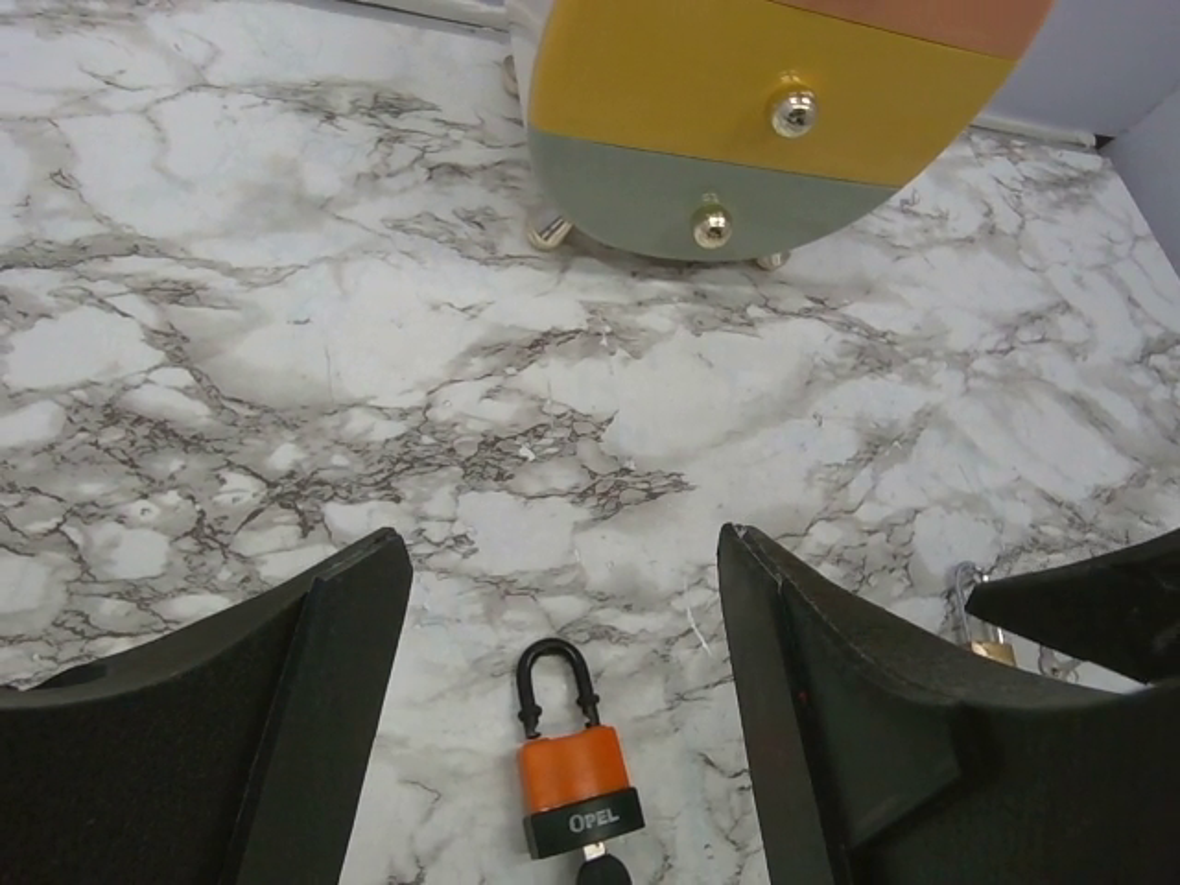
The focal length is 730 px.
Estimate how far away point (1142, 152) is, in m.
0.727
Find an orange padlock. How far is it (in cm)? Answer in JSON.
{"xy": [579, 793], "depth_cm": 28.3}
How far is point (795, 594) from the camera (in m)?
0.101
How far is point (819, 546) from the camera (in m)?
0.398
